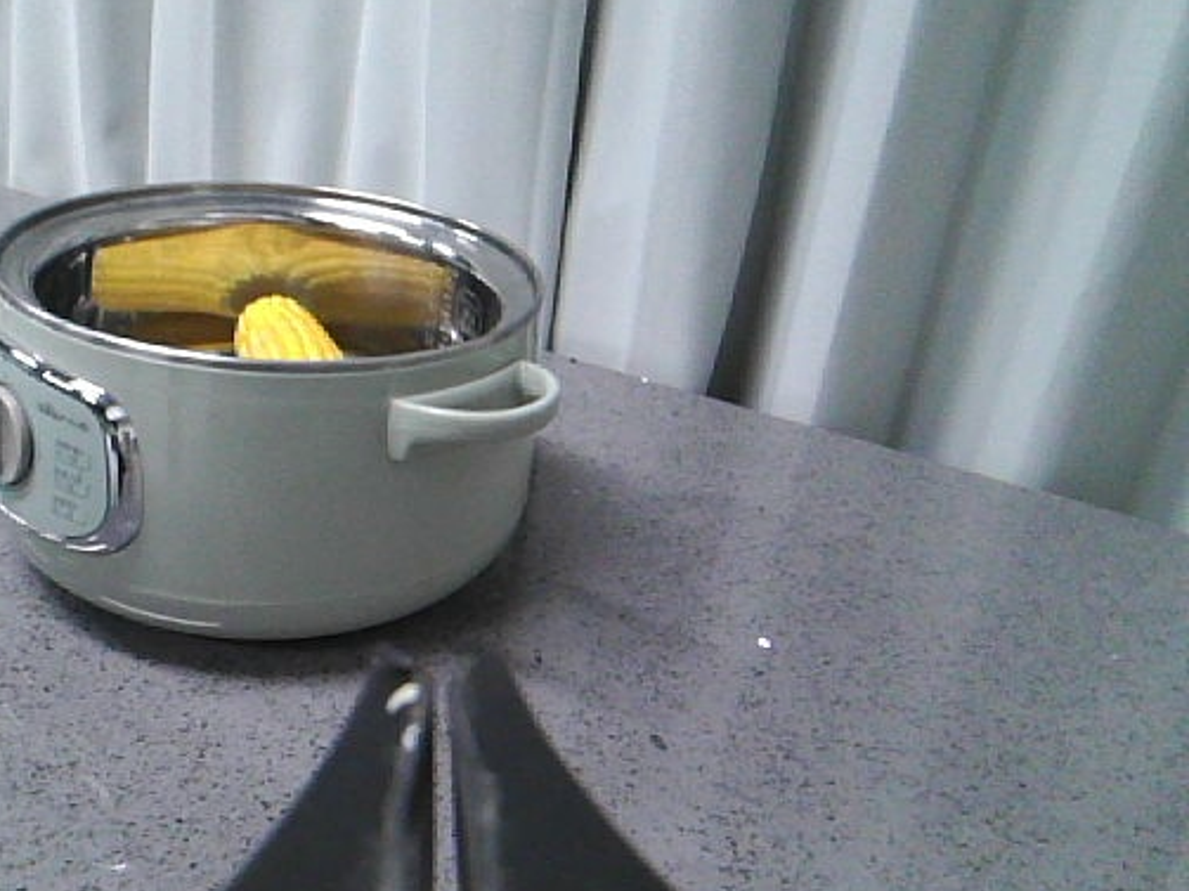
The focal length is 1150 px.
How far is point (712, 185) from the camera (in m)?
0.726
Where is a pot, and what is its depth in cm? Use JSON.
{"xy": [199, 490], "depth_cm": 42.2}
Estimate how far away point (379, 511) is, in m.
0.440
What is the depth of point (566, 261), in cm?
79.2
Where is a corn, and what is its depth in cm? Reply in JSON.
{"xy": [277, 327], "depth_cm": 53.1}
